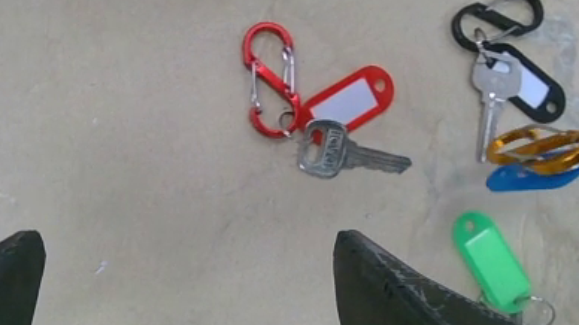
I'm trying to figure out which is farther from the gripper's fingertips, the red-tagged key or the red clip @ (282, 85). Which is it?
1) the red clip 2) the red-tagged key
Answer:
2
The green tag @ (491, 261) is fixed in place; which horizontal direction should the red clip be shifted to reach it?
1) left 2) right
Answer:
2
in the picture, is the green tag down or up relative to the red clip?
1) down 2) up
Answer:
1
